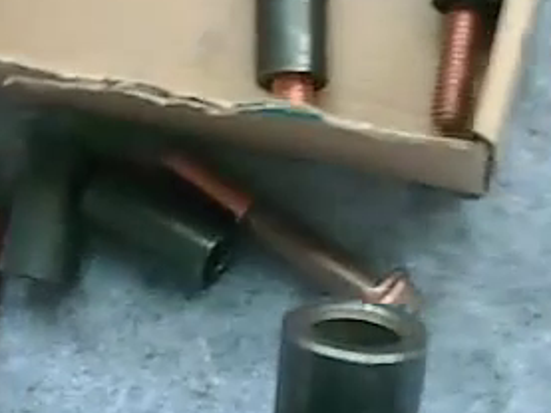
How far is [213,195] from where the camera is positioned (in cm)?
22.1

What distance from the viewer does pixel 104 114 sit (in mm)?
233

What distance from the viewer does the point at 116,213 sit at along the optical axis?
0.721 feet

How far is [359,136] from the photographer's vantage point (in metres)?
0.18

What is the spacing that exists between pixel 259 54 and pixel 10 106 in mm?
71

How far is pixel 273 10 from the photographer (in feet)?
0.70

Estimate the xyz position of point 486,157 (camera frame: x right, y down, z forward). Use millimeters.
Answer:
(42, -10, 178)

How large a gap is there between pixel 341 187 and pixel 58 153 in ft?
0.23

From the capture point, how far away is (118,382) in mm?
226

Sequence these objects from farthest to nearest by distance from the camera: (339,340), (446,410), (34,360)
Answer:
1. (34,360)
2. (446,410)
3. (339,340)

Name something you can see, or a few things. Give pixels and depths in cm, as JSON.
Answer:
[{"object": "black sleeve", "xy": [349, 408], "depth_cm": 10.3}]

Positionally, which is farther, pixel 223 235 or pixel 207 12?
pixel 207 12

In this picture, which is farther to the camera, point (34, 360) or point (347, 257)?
point (34, 360)

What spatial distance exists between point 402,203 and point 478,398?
51mm

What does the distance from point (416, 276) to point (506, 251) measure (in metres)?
0.02

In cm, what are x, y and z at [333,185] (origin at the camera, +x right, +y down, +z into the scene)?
(1.4, -0.5, 22.2)

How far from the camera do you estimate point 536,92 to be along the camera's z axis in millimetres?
215

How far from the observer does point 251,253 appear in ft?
0.74
